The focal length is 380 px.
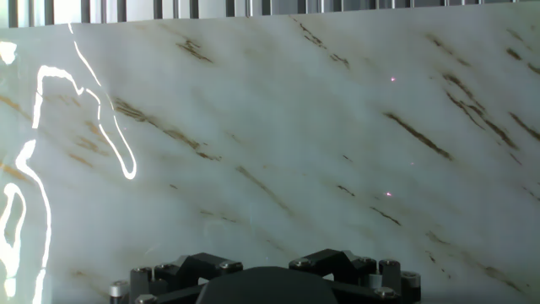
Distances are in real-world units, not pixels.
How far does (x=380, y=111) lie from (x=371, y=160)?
5.6cm

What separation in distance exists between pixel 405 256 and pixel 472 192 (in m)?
0.105

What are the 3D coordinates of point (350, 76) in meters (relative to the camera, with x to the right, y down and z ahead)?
(0.088, -0.081, 0.429)

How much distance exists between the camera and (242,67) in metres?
0.427

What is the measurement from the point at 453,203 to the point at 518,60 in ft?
0.583

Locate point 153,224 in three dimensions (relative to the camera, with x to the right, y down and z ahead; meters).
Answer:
(-0.133, 0.084, 0.425)

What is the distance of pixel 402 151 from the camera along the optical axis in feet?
1.413

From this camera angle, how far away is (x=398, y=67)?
43.0 centimetres

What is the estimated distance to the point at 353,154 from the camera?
0.429 m

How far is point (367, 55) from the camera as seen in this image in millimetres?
430

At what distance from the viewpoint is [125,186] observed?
1.392ft

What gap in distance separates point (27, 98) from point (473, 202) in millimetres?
511

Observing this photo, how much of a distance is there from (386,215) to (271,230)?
13.1cm

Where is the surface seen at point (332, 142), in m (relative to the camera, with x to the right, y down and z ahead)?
(0.068, -0.007, 0.429)

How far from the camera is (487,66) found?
17.03 inches

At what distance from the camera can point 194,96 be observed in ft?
1.396

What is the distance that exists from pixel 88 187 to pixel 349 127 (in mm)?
298

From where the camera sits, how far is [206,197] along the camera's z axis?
1.399 ft
